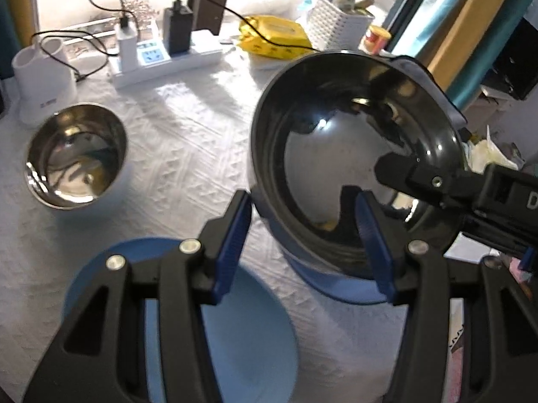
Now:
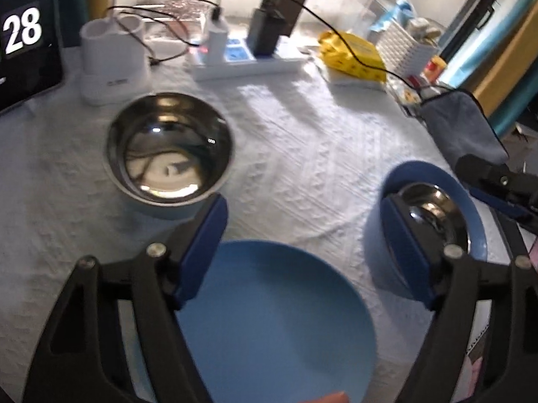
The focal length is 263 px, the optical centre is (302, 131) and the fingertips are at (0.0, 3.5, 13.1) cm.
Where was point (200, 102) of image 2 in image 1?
[101, 109]
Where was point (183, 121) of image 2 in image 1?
[87, 130]
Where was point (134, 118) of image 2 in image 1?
[49, 135]
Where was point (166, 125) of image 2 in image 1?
[75, 136]
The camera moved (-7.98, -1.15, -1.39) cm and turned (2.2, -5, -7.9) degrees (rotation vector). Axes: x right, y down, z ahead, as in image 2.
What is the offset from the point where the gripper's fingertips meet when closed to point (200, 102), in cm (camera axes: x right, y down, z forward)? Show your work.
In image 1: (101, 109)
Lens distortion: too large to triangulate
Estimated depth ≈ 23.9 cm
Right of the camera ≈ -9.9 cm
Down from the camera ≈ -2.8 cm
Offset = (right, down, depth) - fingertips = (-9.9, -2.8, 23.9) - (0.0, 3.5, 13.1) = (-9.9, -6.3, 10.8) cm
Is that point where the fingertips would close? no
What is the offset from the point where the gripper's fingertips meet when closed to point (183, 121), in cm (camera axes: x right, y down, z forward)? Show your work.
In image 1: (87, 130)
Lens distortion: too large to triangulate
Estimated depth ≈ 23.3 cm
Right of the camera ≈ -11.3 cm
Down from the camera ≈ -1.0 cm
Offset = (right, down, depth) - fingertips = (-11.3, -1.0, 23.3) - (0.0, 3.5, 13.1) = (-11.3, -4.5, 10.2) cm
Is that point where the fingertips would close? no
